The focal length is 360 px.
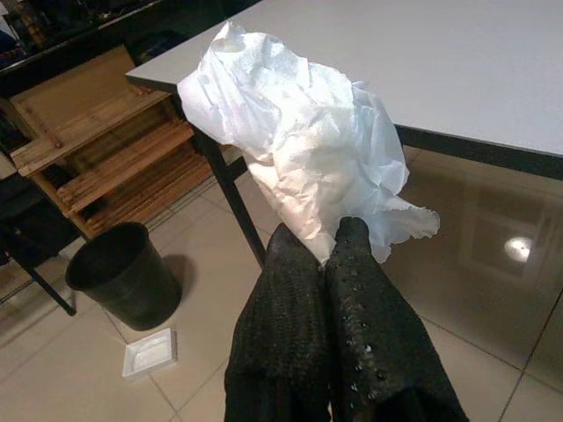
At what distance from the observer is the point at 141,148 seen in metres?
1.363

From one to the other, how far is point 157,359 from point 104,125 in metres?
0.750

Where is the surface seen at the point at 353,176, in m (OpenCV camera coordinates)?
(0.017, -0.008, 0.086)

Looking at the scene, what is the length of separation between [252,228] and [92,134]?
2.321 feet

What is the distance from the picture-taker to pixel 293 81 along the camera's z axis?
8.6cm

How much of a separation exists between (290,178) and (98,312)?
128.7 cm

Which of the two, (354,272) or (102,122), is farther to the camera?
(102,122)

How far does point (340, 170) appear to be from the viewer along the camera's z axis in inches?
3.28

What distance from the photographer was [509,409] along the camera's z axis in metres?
0.716

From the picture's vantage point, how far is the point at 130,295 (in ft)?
3.130

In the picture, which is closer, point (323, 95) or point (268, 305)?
point (268, 305)

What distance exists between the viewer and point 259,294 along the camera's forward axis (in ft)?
0.223

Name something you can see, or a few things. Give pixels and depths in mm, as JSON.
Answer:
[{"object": "small white square tray", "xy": [150, 352], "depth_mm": 982}, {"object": "crumpled white tissue", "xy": [298, 150], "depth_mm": 80}]

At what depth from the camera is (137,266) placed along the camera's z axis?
0.932m

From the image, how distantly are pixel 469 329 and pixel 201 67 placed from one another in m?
0.928

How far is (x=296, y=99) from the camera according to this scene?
0.276 ft

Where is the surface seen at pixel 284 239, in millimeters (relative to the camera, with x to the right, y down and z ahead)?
(1, 7, 84)

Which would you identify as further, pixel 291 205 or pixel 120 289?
pixel 120 289
